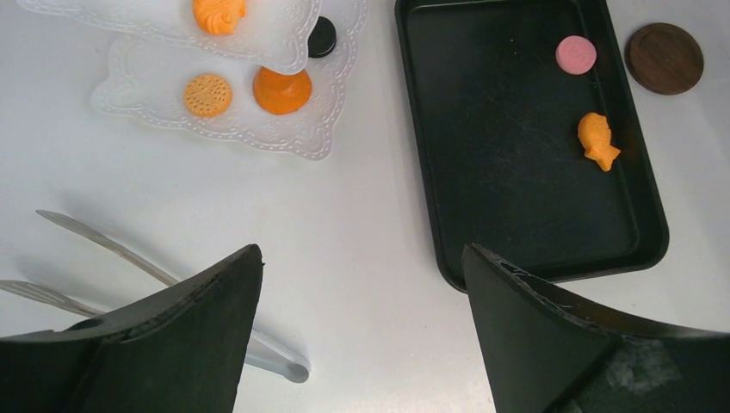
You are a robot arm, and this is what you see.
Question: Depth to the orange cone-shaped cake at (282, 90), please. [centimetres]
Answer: Approx. 37.7 cm

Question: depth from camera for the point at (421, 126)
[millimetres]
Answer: Approx. 393 mm

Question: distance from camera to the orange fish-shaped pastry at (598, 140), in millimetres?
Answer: Approx. 392 mm

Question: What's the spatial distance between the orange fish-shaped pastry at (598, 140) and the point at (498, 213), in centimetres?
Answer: Approx. 13.4 cm

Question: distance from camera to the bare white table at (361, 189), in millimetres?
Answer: Approx. 387 mm

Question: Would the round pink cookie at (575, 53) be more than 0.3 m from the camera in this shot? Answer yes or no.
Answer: Yes

